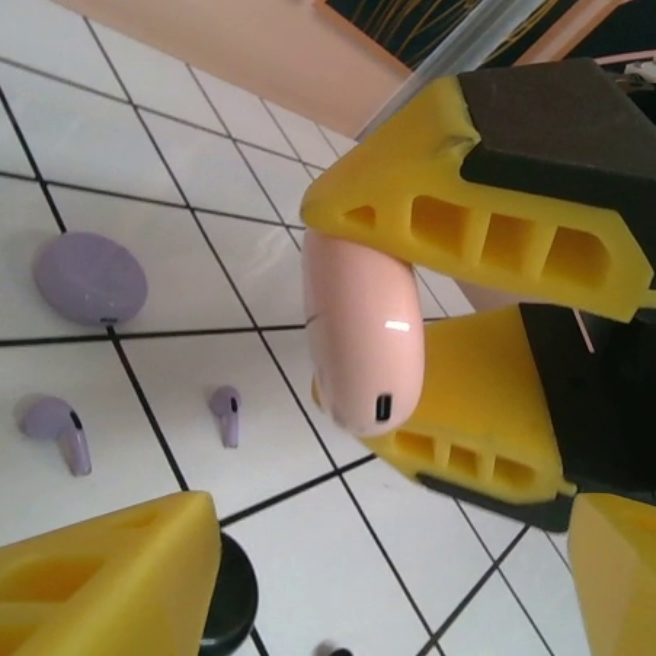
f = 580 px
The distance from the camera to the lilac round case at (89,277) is 10 inches.
